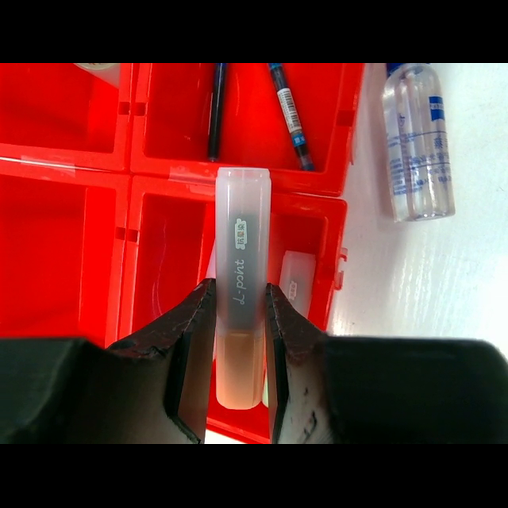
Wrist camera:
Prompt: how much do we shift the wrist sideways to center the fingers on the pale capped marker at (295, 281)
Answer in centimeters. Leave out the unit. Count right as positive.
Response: 3.4

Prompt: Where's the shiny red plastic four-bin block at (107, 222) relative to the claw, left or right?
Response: left

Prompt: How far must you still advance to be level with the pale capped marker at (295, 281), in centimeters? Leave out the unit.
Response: 4.1

